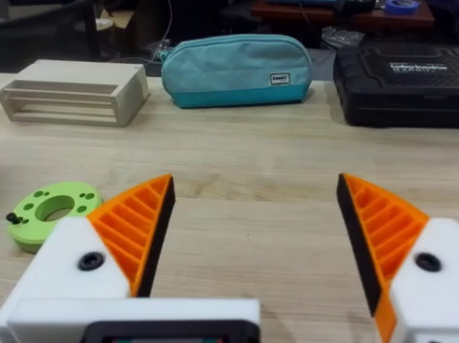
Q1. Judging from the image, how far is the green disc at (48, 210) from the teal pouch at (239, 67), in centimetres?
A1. 32.6 centimetres

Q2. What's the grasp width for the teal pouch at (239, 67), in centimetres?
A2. 10.6 centimetres

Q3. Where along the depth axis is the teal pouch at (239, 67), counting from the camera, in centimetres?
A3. 54.4 centimetres

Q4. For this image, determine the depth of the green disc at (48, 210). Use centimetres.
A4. 38.1 centimetres

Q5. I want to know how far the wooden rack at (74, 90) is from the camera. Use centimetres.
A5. 53.2 centimetres

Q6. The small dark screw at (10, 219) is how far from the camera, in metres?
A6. 0.343 metres

